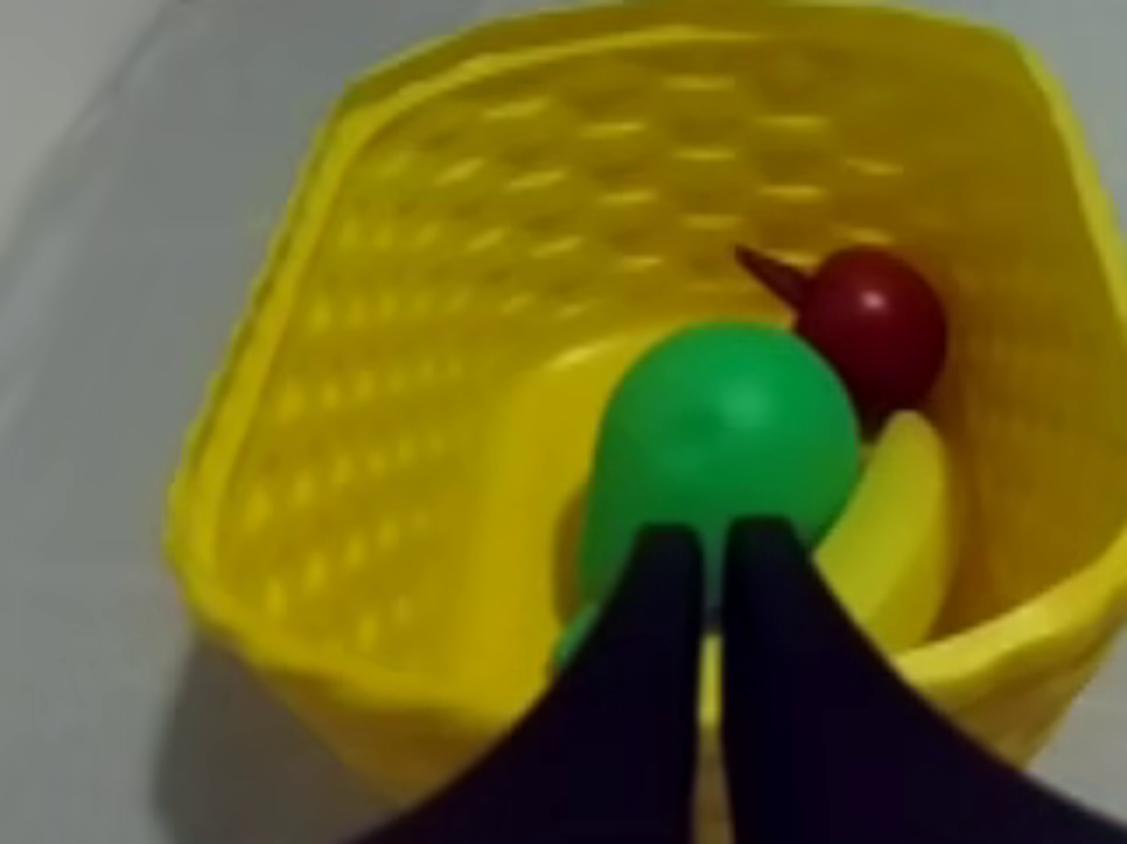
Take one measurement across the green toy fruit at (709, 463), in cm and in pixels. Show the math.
Real span ≈ 6.5 cm
Opposite edges: (595, 460), (854, 467)
Apparent span = √((854 - 595)² + (467 - 460)²) = 259 px
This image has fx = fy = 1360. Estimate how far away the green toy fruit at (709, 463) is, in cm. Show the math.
Depth = focal length · real span / apparent span = 1360 · 6.5 / 259 = 34.1 cm
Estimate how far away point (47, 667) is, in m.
0.370
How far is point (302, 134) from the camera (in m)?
0.595
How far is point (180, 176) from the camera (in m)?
0.581
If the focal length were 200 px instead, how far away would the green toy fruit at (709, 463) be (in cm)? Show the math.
Depth = focal length · real span / apparent span = 200 · 6.5 / 259 = 5.0 cm
